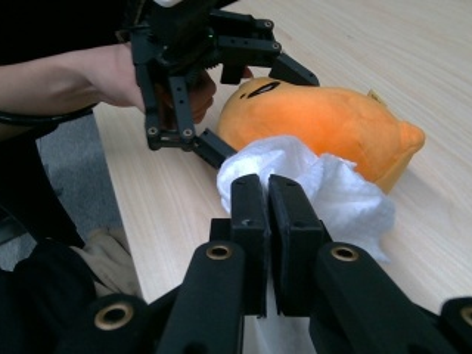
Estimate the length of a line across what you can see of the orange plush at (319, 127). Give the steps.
True size ≈ 13.1 cm
Edge pixels: (228, 101), (413, 154)
Size in the image = sqrt((413 - 228)^2 + (154 - 101)^2) = 192 px
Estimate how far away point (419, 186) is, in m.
0.263
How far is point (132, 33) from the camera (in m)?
0.220
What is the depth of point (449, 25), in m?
0.382
